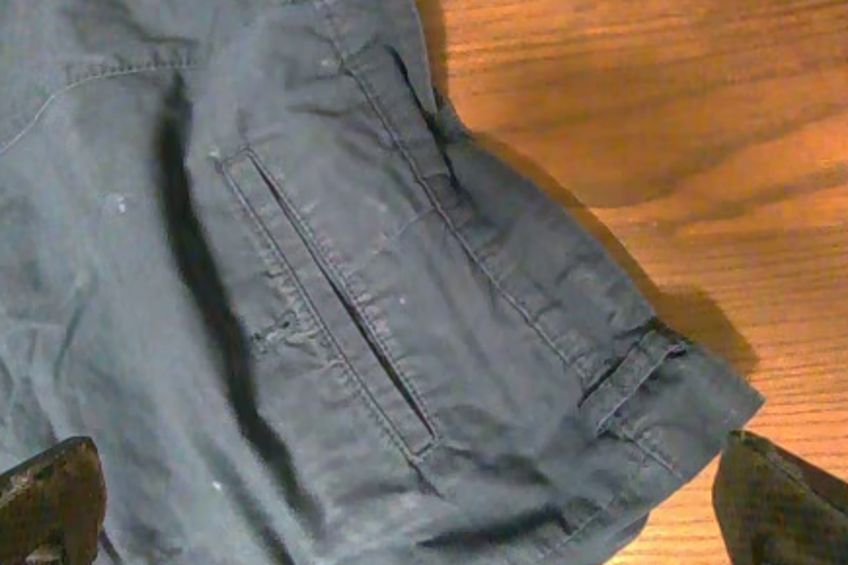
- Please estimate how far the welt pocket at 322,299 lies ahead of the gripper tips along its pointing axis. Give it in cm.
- Approx. 7.9 cm.
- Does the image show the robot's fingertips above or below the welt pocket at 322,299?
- Below.
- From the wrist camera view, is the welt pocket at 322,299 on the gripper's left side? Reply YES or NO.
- YES
